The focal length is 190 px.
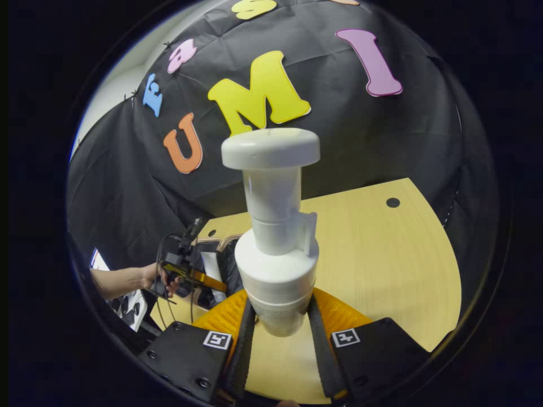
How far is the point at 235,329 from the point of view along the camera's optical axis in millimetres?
79

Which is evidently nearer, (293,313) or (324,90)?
(293,313)

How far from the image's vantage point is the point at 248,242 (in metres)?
0.092

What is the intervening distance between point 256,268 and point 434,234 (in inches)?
22.25

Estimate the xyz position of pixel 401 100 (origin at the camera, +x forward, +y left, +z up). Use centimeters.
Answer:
(44.6, -45.7, 44.1)

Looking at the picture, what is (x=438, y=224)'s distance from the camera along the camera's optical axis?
1.295 feet

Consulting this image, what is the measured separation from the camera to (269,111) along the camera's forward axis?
625 millimetres

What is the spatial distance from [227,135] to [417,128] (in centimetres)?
78.1

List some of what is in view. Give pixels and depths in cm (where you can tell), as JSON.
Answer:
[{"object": "wooden table", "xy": [382, 265]}, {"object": "suitcase", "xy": [223, 236]}, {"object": "white pump bottle", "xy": [275, 237], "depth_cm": 7.6}, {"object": "tube", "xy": [212, 265]}]

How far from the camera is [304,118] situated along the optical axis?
602 millimetres

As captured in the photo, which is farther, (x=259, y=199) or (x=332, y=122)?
(x=332, y=122)

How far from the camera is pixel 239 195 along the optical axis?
0.922 m

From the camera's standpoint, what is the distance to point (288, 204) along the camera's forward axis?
68 millimetres

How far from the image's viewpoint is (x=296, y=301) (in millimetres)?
89

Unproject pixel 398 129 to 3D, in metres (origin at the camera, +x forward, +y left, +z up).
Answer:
(0.521, -0.461, 0.329)

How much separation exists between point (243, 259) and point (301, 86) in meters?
0.677

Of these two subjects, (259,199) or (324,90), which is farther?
(324,90)

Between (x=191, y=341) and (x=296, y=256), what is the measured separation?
0.073 m
